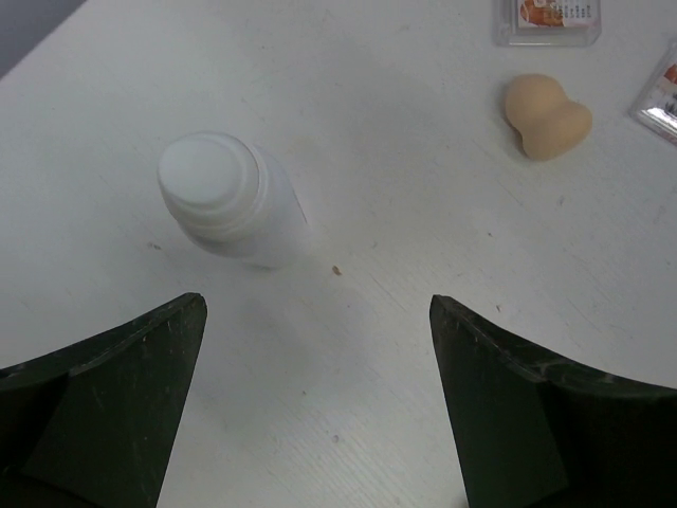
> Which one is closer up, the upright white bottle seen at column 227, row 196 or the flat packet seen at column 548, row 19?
The upright white bottle is nearer.
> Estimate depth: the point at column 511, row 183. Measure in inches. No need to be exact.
It's about 11 inches away.
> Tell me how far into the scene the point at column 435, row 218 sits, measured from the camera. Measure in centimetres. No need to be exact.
Maybe 27 centimetres.
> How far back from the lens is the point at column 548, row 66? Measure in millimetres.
I'd estimate 275 millimetres.
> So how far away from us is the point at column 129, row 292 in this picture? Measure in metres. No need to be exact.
The depth is 0.27 metres.
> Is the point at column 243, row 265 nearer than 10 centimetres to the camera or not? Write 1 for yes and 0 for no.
0
